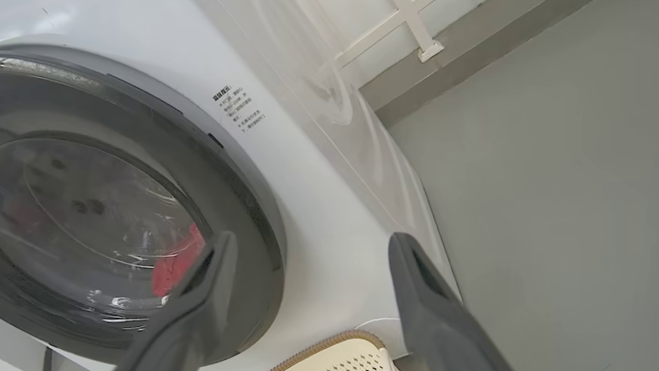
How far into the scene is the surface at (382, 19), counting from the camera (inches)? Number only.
42.2
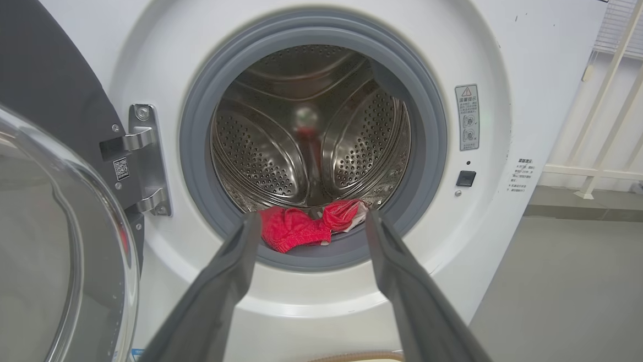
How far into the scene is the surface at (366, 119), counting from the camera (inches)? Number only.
25.1
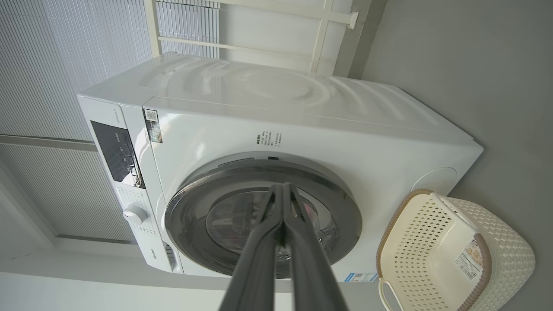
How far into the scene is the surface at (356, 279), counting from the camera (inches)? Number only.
27.4
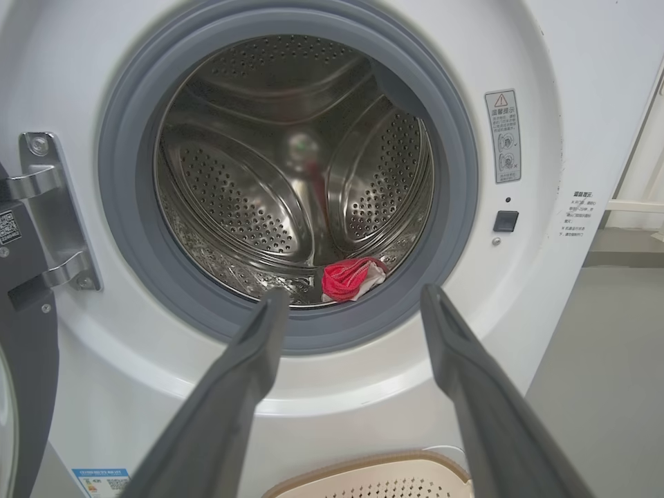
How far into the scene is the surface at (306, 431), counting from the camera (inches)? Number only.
15.6
